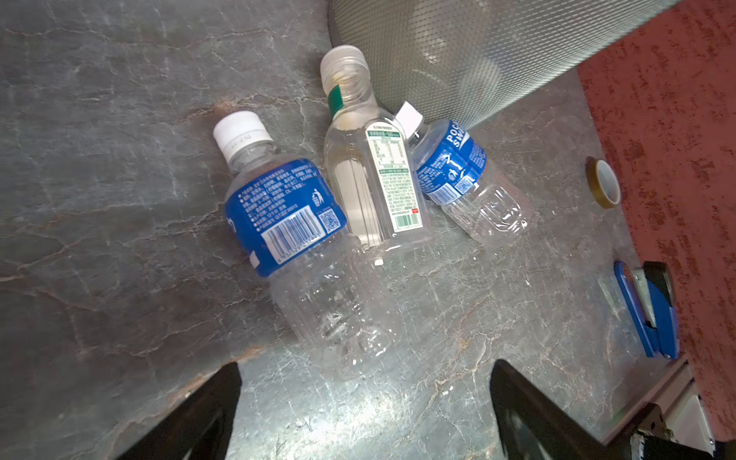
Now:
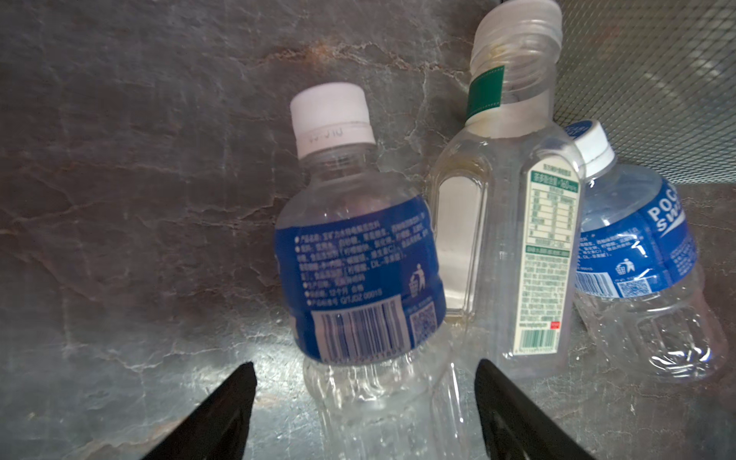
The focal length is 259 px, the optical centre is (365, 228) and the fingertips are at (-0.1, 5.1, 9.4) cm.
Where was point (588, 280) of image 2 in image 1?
[442, 193]
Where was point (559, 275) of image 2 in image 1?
[406, 183]
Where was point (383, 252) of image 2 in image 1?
[291, 184]
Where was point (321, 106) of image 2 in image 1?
[232, 125]
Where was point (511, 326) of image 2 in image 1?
[389, 217]
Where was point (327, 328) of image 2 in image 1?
[272, 237]
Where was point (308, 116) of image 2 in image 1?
[226, 134]
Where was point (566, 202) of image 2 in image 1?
[394, 143]
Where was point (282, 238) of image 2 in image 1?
[230, 202]
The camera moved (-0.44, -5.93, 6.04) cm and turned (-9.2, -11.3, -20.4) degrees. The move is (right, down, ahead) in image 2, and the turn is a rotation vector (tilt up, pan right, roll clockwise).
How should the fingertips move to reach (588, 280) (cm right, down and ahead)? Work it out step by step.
Match in image 1: (442, 193)
Lens distortion: small, but non-square pixels can throw off triangulation
Depth by eye ≈ 15.3 cm
Right of the camera ≈ 13.2 cm
Down from the camera ≈ 2.9 cm
From the fingertips = (right, down, depth) − fingertips = (13.2, 2.9, 15.3) − (-0.1, 5.1, 9.4) = (13.3, -2.2, 5.9) cm
Between the fingers? no
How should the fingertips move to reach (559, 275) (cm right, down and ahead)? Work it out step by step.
Match in image 1: (406, 183)
Lens distortion: small
Corrected for the turn = (406, 183) rotated by (9.2, 11.3, 20.4) degrees = (485, 164)
Shift in y = 164 − 275 = -111 px
Pixels from centre = 164 − 228 = -64 px
Depth = (focal length × move down − pixels from centre × move ahead) ÷ shift = (259 × (-5.93) − (-64) × 6.04) ÷ (-111) = (-1535.87 − (-386.56)) ÷ (-111) = -1149.31 ÷ (-111) = 10.4 cm
Right of the camera = (x − centre x) × depth ÷ focal length = (559 − 365) × 10.4 ÷ 259 = 7.8 cm
Down from the camera = (y − centre y) × depth ÷ focal length = (275 − 228) × 10.4 ÷ 259 = 1.9 cm
From the fingertips = (right, down, depth) − fingertips = (7.8, 1.9, 10.4) − (-0.1, 5.1, 9.4) = (7.9, -3.2, 1.0) cm
Between the fingers? no
